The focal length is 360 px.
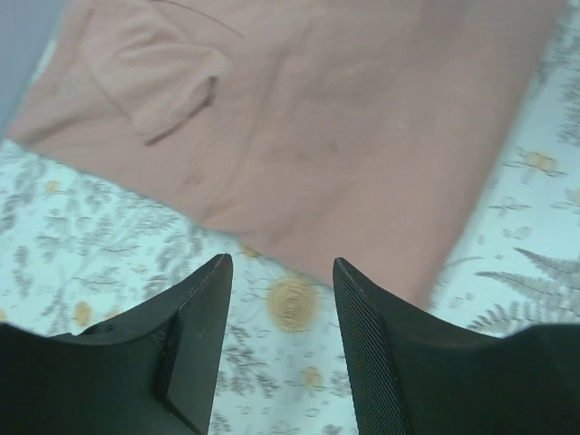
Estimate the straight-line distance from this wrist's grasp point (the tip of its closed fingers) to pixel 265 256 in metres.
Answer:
0.122

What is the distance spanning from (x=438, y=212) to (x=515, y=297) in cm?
6.9

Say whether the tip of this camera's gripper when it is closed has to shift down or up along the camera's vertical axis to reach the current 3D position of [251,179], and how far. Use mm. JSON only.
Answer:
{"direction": "up", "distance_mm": 50}

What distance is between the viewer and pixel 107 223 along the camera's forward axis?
0.323m

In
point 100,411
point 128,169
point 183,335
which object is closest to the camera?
point 100,411

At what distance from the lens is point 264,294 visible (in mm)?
267

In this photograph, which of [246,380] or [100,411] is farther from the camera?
[246,380]

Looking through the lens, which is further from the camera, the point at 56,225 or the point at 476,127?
the point at 56,225

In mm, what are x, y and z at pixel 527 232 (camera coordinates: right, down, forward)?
(153, 7, 220)

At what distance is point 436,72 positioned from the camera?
0.252 m

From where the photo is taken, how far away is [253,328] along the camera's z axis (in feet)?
0.870

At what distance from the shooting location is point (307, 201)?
26.7cm

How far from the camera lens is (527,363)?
0.035 metres

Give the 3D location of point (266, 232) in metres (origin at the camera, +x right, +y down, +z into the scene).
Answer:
(-0.012, 0.009, 0.273)

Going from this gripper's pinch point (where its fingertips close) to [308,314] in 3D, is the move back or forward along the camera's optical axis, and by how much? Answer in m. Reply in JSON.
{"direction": "forward", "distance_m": 0.105}

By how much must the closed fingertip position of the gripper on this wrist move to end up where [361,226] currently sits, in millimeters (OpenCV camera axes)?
(57, -14, 103)

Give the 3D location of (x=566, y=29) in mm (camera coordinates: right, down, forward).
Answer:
(186, -125, 230)

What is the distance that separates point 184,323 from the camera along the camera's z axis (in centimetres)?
8.3

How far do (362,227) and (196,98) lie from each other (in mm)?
169

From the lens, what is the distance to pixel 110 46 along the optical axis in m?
0.352

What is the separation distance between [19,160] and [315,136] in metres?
0.322

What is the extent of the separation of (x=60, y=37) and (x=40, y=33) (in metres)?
0.032

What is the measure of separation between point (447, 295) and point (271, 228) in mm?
130

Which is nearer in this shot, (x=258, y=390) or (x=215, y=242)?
(x=258, y=390)

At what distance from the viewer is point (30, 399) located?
1.51 inches

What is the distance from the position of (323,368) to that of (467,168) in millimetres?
167

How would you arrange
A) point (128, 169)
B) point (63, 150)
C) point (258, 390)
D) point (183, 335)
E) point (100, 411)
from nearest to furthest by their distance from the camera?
point (100, 411) → point (183, 335) → point (258, 390) → point (128, 169) → point (63, 150)
